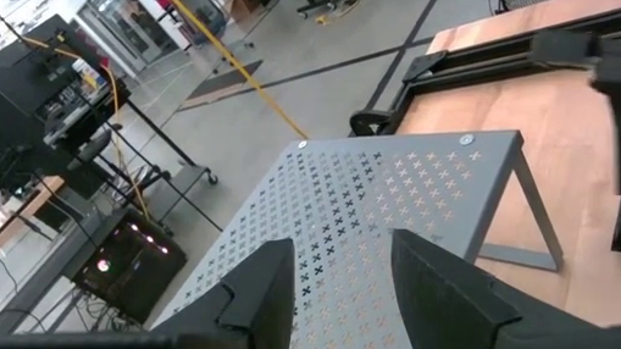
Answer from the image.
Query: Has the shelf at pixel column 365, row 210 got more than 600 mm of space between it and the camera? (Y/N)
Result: N
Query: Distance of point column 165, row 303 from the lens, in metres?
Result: about 2.147 m
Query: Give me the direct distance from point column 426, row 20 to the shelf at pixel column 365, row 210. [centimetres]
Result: about 283.3 cm
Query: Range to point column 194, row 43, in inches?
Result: about 214.7 in
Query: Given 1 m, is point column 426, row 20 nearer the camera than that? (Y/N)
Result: N
